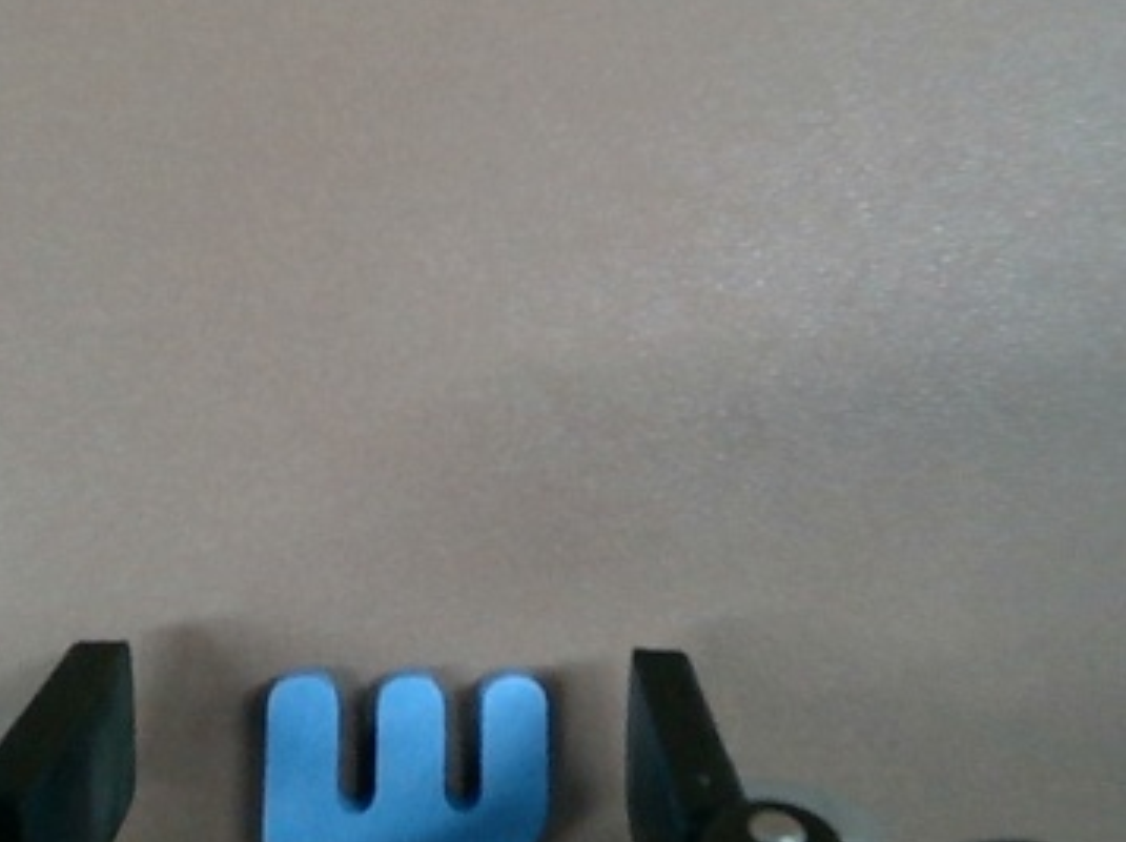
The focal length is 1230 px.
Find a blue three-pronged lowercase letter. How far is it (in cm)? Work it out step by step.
Pixel: (405, 777)
Opposite edges: (263, 774), (553, 774)
Span in pixels = 553 - 263 = 290 px
Actual span ≈ 3.8 cm
Depth = focal length × actual span / span in pixels = 1230 × 3.8 / 290 = 16.1 cm
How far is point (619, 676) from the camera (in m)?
0.169
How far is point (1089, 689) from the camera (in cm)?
17.4
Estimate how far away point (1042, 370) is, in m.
0.182
